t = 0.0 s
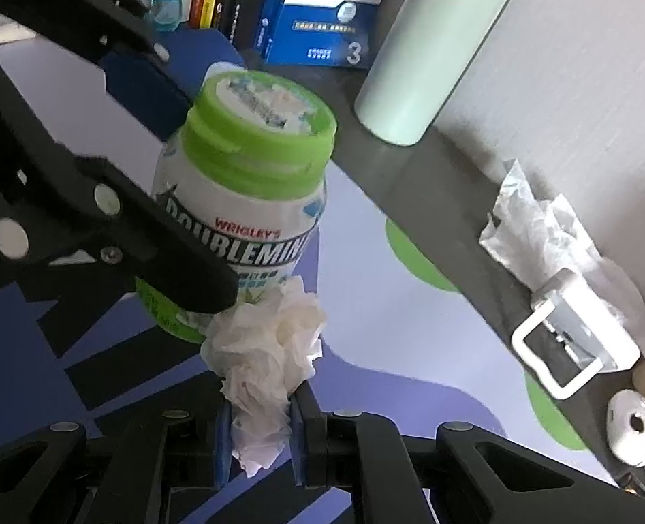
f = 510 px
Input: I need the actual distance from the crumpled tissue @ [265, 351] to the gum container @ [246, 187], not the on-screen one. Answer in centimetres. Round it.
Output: 4 cm
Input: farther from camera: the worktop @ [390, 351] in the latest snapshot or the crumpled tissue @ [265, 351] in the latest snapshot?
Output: the worktop
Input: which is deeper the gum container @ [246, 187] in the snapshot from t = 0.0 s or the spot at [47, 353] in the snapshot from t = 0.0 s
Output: the spot at [47, 353] in the snapshot from t = 0.0 s
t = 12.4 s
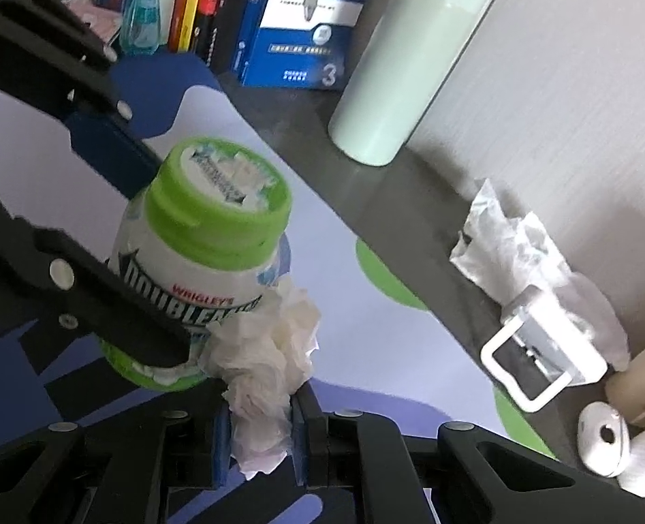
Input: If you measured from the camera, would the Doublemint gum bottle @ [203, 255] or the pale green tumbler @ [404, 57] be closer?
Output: the Doublemint gum bottle
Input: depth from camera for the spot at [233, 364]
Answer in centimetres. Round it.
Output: 13 cm
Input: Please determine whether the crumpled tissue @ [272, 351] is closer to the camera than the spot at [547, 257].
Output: yes
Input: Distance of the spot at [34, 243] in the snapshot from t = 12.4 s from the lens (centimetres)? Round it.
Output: 9 cm
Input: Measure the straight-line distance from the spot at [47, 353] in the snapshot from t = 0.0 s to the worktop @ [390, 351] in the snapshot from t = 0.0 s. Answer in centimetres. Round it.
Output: 17 cm
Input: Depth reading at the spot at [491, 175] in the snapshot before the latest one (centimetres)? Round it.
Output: 42 cm
